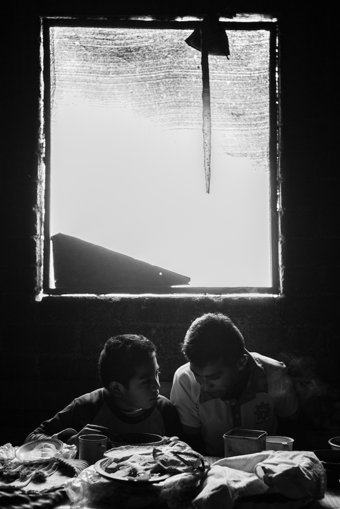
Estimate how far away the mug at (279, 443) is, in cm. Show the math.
Edges: (265, 442), (293, 443)
Real size ≈ 9.3 cm
Size in pixels = √((293 - 265)² + (443 - 442)²) = 28 px
Focal length ≈ 460 px
Distance from the camera = focal length × real size / size in pixels = 460 × 9.3 / 28 = 152.8 cm
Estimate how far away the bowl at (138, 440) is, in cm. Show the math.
Edges: (108, 440), (162, 438)
Real size ≈ 19.3 cm
Size in pixels = √((162 - 108)² + (440 - 438)²) = 54 px
Distance from the camera = focal length × real size / size in pixels = 460 × 19.3 / 54 = 164.4 cm
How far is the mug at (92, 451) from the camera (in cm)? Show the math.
Edges: (92, 434), (92, 464)
Real size ≈ 10.2 cm
Size in pixels = 464 - 434 = 30 px
Distance from the camera = focal length × real size / size in pixels = 460 × 10.2 / 30 = 156.4 cm
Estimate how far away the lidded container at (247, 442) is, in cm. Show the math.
Edges: (223, 443), (265, 440)
Real size ≈ 13.8 cm
Size in pixels = √((265 - 223)² + (443 - 440)²) = 42 px
Distance from the camera = focal length × real size / size in pixels = 460 × 13.8 / 42 = 151.1 cm
